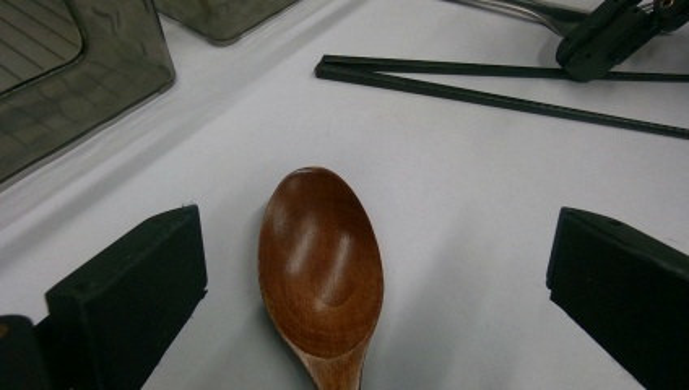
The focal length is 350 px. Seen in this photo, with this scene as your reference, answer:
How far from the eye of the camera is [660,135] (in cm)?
19.3

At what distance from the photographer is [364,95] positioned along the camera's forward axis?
0.187 meters

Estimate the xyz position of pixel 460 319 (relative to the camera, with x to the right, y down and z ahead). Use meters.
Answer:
(0.042, 0.045, 0.125)

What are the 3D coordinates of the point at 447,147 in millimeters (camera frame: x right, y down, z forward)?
(52, -23, 172)

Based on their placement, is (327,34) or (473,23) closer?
(327,34)

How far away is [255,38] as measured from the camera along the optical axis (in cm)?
20.5

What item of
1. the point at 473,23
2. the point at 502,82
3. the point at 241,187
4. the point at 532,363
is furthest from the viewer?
the point at 473,23

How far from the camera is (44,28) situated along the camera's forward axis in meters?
0.181

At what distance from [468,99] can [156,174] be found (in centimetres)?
16.0

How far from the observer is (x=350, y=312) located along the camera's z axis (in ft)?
0.380

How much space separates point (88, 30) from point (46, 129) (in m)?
0.042

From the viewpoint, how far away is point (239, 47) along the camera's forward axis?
0.198 metres

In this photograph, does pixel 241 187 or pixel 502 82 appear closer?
pixel 241 187

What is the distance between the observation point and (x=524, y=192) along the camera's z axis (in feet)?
0.528

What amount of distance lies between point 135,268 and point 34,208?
108mm

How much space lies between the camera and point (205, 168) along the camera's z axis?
0.152 m

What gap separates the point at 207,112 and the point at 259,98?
0.026m

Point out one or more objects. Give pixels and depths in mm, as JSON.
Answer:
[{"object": "wooden spoon", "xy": [320, 260], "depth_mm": 124}]
